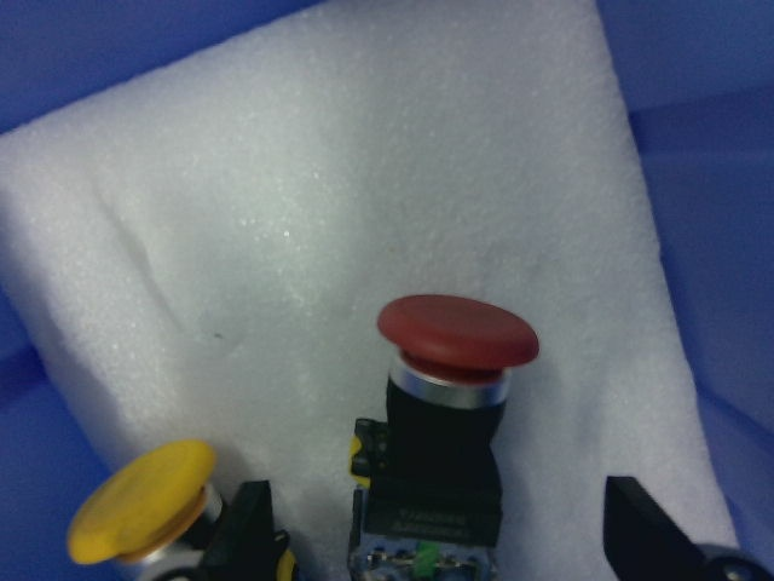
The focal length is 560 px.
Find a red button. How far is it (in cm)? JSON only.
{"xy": [439, 329], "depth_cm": 12.7}
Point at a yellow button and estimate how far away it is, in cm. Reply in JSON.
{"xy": [146, 499], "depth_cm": 13.2}
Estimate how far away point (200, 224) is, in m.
0.147
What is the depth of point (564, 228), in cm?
15.1
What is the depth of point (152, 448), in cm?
16.0
